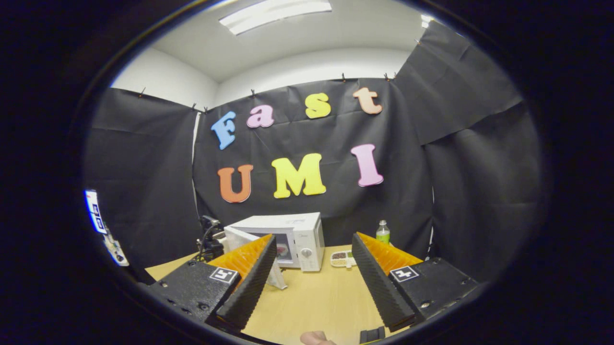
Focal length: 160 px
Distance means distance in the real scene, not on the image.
**Question:** What is the distance between point (324,217) and point (270,159), measured point to point?
**Answer:** 0.557 m

**Question:** Camera distance of point (259,144)?
**Answer:** 1.032 m

**Question:** I'm trying to figure out if point (354,266) or point (294,97) is closer to the camera. Which?
**Answer:** Point (354,266)

**Question:** Work out how far point (270,159) is from the camera's viewpoint.
**Answer:** 1.010 m

**Question:** Please tell me the depth of point (233,116) as seen from the camera.
**Answer:** 1.046 m

**Question:** What's the distance to point (324,217) from the camera position?
**Answer:** 0.903 m

**Question:** how far is it point (259,144) to point (233,116)
**Answer:** 0.387 m

